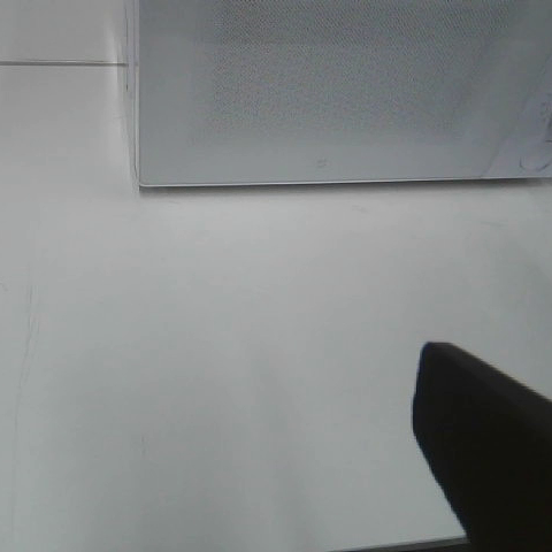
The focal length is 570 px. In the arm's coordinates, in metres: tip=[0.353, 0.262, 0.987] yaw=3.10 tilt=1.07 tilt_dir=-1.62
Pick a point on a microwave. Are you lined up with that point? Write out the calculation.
Microwave: at (334, 92)
Going straight down, the gripper lands: below the image
Offset right in the image ≈ 0.127 m
Offset up in the image ≈ 0.362 m
Image right, in the arm's axes = (cos(yaw), sin(yaw)) = (cos(3.10), sin(3.10)) = (-0.999, 0.042)
Image up, in the arm's axes = (-sin(yaw), cos(yaw)) = (-0.042, -0.999)
Move = offset right × image right + offset up × image up = 0.127 × (-0.999, 0.042) + 0.362 × (-0.042, -0.999) = (-0.142, -0.356) m
New position = tip + move = (0.353, 0.262) + (-0.142, -0.356) = (0.211, -0.094) m
Length of the move = √((-0.142)² + (-0.356)²) = 0.383 m
Lined up (within 0.02 m)? 0.383 ≥ 0.02, so no
